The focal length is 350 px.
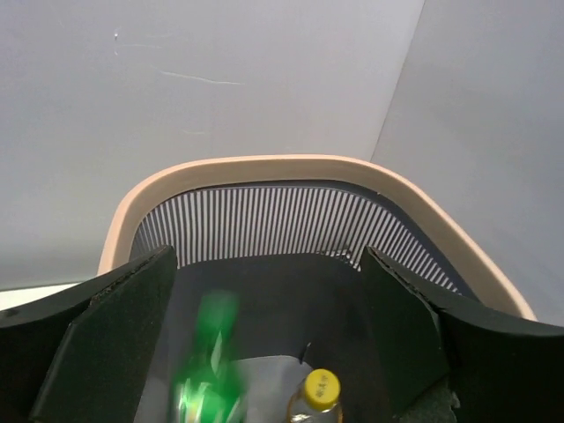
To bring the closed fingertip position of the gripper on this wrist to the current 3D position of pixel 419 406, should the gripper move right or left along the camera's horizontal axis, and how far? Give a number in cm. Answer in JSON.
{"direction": "right", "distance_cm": 4.2}

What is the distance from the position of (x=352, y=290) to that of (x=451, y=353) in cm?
31.7

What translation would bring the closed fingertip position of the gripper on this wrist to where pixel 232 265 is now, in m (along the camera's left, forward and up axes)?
(0.047, 0.217, -0.035)

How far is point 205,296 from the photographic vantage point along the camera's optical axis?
0.38m

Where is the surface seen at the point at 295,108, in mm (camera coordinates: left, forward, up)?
(-21, 540, 169)

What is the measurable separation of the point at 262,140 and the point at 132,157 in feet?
0.65

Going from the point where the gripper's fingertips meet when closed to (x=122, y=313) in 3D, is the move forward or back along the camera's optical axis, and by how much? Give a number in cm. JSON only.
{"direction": "back", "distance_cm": 4.7}

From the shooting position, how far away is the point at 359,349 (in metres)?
0.38

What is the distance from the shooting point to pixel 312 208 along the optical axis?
1.173ft

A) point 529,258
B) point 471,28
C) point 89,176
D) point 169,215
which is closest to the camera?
point 169,215

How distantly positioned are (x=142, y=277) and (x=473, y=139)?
44.1 centimetres

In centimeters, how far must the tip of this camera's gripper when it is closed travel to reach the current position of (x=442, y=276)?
17.4

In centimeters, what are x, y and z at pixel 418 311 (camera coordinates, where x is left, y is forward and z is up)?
(-3.6, 9.0, -2.5)

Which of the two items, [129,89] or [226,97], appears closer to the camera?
[129,89]

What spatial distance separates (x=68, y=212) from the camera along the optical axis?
0.53 metres

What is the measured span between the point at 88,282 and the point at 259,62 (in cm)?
44.6

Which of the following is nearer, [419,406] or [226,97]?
[419,406]

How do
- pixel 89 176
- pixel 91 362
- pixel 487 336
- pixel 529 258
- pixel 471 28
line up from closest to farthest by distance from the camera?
pixel 487 336
pixel 91 362
pixel 529 258
pixel 471 28
pixel 89 176

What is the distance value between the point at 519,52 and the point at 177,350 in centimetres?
49.7

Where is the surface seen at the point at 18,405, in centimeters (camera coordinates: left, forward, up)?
(5.1, 6.6, -3.7)

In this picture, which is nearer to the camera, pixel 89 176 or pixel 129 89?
pixel 129 89

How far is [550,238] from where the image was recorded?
0.35 meters

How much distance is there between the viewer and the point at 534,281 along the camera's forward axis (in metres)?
0.37

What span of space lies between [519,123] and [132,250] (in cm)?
40.8

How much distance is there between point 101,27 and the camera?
15.73 inches

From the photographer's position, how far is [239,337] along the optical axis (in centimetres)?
45.4

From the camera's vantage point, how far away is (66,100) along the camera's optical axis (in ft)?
1.42
